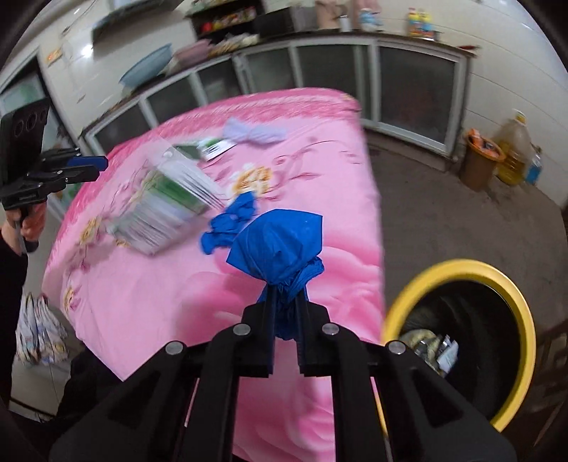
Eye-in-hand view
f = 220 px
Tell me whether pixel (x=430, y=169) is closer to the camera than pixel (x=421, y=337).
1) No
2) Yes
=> 1
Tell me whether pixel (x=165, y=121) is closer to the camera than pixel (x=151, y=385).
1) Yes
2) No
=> 2
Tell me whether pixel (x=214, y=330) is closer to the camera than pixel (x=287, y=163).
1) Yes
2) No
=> 1
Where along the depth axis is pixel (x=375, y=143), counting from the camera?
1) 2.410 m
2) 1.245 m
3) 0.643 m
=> 2
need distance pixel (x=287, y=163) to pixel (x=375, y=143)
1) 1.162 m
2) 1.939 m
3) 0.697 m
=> 1
